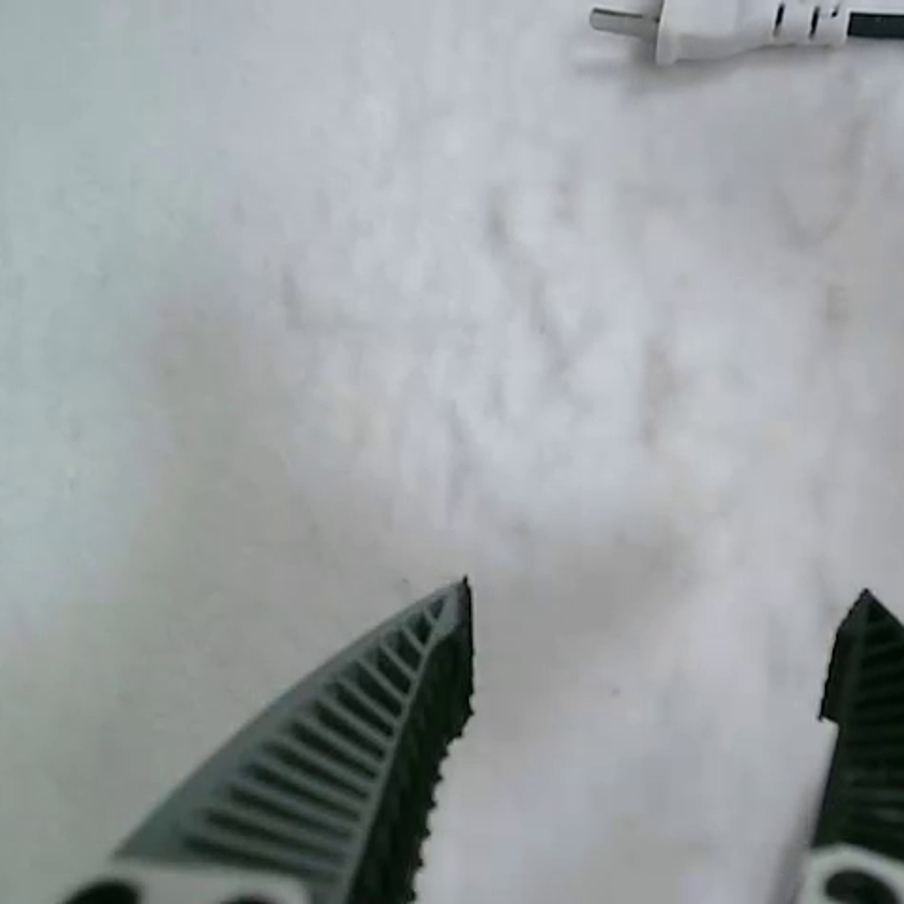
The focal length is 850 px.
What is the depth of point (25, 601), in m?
0.20
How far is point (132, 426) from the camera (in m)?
0.20
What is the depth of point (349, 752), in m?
0.09
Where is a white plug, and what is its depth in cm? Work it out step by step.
Location: (692, 29)
Opposite edges: (601, 32), (846, 32)
Size in pixels = 846 - 601 = 245 px
Physical size ~ 5.2 cm
Depth = focal length * physical size / size in pixels = 850 * 5.2 / 245 = 18.0 cm
